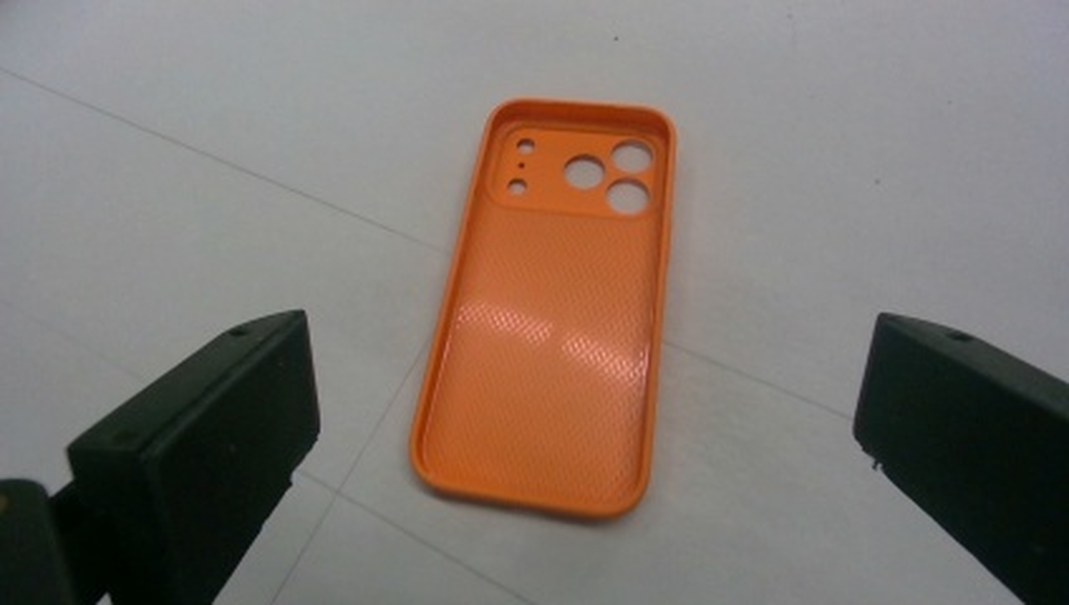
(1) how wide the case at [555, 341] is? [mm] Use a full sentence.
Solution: In reality, the case at [555, 341] is 78 millimetres wide.
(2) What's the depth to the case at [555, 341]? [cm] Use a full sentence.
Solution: The case at [555, 341] lies at roughly 19.4 centimetres from the camera.
